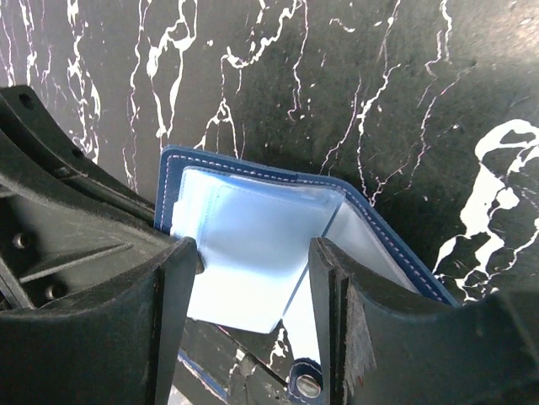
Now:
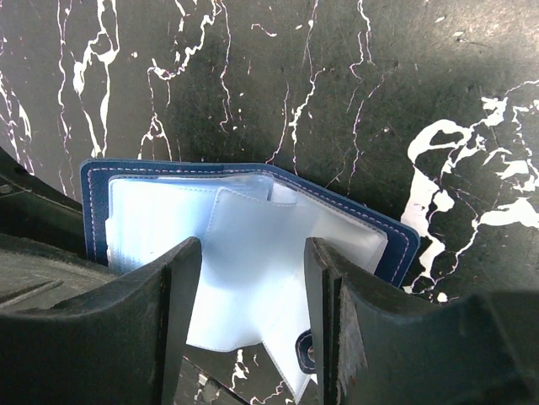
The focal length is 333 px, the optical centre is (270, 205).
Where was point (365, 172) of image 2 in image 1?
[429, 166]
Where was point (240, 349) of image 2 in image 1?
[281, 328]
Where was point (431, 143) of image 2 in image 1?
[501, 142]
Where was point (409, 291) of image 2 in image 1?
[461, 284]
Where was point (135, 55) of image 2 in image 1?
[210, 43]
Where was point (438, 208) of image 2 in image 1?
[500, 205]
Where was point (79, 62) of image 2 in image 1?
[155, 47]
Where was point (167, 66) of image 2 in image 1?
[241, 54]
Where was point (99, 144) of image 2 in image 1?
[165, 125]
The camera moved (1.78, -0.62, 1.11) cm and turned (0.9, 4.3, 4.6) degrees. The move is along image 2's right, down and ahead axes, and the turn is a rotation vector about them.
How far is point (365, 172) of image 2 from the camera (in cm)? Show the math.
Same point in image 1: (429, 166)
Lens distortion: small
With the camera's turn undone = (429, 166) rotated by (-0.9, -4.3, -4.6) degrees = (396, 161)
Disparity in x = 396 - 365 = 31 px
Pixels from centre = 396 - 270 = 126 px
Depth = (focal length * move right - pixels from centre * move ahead) / disparity = (333 * 1.78 - 126 * 1.11) / 31 = (592.74 - 139.86) / 31 = 452.88 / 31 = 14.6 cm
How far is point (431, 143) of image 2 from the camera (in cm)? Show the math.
Same point in image 1: (501, 142)
Lens distortion: small
With the camera's turn undone = (501, 142) rotated by (-0.9, -4.3, -4.6) degrees = (460, 134)
Disparity in x = 460 - 431 = 29 px
Pixels from centre = 460 - 270 = 190 px
Depth = (focal length * move right - pixels from centre * move ahead) / disparity = (333 * 1.78 - 190 * 1.11) / 29 = (592.74 - 210.9) / 29 = 381.84 / 29 = 13.2 cm
